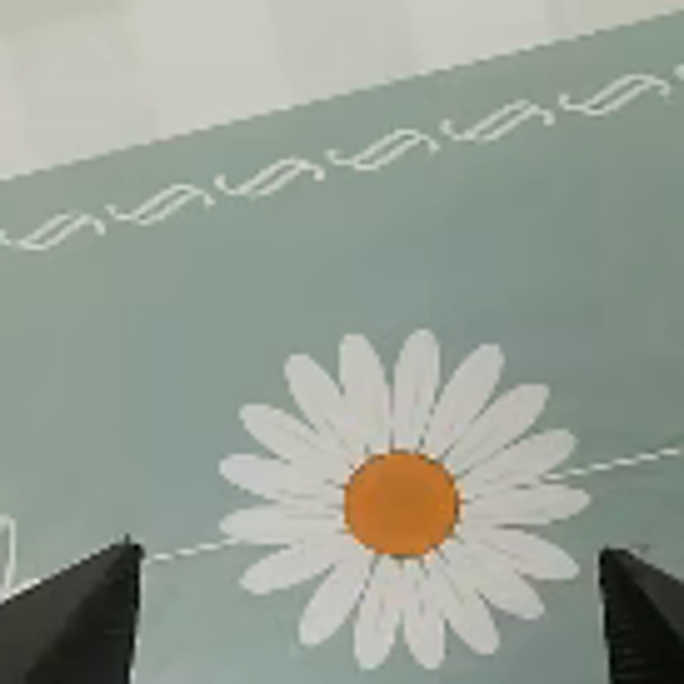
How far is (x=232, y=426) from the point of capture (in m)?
0.387

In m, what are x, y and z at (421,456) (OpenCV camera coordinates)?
(0.026, 0.037, 0.386)

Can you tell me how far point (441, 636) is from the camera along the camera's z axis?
0.402 m

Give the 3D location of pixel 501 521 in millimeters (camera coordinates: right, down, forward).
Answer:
(52, 59, 390)

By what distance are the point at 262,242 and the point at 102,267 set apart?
5.0 centimetres

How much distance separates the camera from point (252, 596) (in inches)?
15.88

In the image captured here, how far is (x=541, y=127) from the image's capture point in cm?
35.6

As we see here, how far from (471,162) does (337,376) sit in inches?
3.11

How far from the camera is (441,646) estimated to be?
15.89 inches

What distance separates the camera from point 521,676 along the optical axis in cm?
40.5

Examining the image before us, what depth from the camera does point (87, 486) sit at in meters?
0.396

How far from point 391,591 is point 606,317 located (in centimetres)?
11.6

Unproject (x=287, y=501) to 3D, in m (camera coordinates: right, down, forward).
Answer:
(-0.018, 0.053, 0.393)

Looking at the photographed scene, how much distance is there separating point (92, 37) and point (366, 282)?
10.8cm

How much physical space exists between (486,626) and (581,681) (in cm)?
3.9

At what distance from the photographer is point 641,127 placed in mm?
354

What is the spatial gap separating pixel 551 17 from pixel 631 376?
0.112 m

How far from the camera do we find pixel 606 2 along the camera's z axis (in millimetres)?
345
